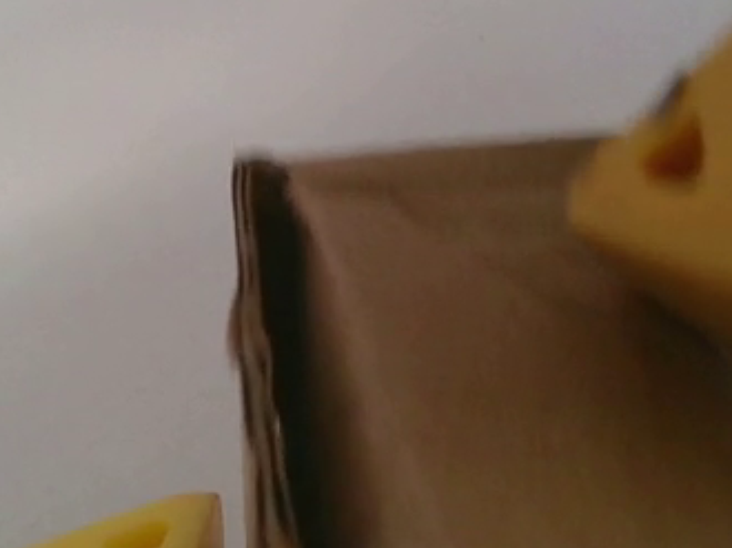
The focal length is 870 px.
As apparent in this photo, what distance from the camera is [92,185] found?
0.673 ft

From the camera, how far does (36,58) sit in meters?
0.24

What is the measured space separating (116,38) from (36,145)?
51mm

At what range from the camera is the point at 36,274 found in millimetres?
185

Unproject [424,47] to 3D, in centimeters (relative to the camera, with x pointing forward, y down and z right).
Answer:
(26.0, -6.8, 1.8)

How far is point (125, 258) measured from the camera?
7.52 inches

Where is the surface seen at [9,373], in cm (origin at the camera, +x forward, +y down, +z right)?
(16.7, 2.0, -7.0)

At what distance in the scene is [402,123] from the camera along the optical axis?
0.767ft

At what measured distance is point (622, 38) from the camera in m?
0.27

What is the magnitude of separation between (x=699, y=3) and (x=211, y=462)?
23.0cm

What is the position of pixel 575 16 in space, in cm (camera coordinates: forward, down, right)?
(28.1, -8.3, 6.7)

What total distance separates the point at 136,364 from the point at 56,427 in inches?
0.77

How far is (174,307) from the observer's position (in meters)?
0.18

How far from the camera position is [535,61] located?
0.26 metres

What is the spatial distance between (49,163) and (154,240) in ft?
0.13

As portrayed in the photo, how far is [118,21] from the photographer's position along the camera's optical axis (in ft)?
0.83
